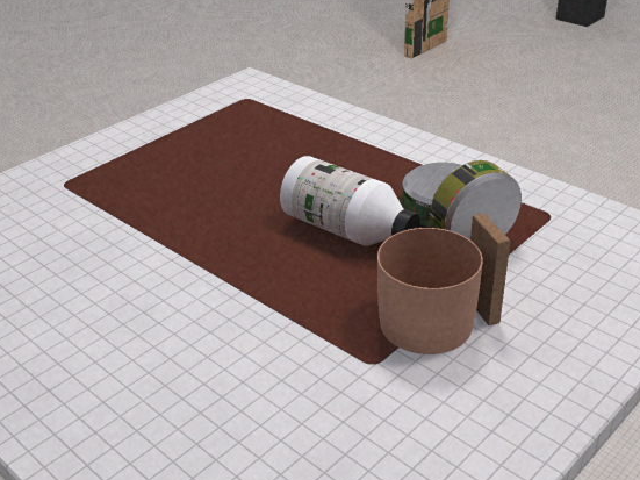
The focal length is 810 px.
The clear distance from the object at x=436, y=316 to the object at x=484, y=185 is 48 millimetres.
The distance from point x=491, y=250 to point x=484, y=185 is 98 millimetres.
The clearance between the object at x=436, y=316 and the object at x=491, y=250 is 6 millimetres.
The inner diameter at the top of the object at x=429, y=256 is 82 millimetres.
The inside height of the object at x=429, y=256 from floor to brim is 64 millimetres.
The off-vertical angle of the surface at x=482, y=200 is 0 degrees.
